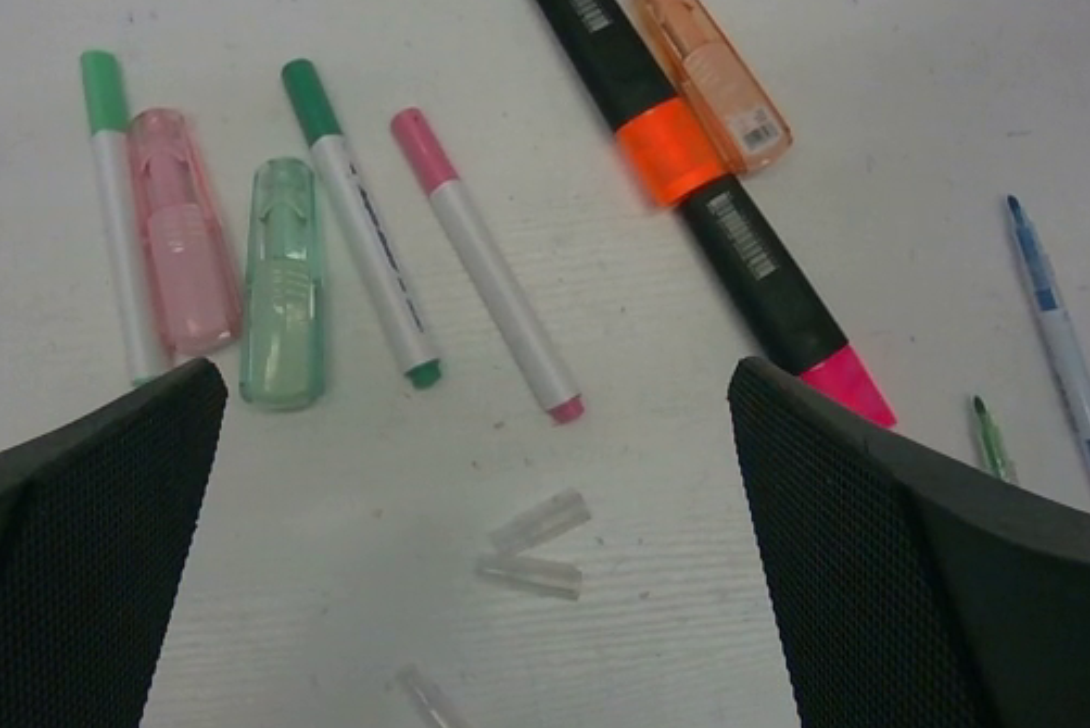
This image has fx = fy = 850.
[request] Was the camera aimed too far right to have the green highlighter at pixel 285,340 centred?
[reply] yes
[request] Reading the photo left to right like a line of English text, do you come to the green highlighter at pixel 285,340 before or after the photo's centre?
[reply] before
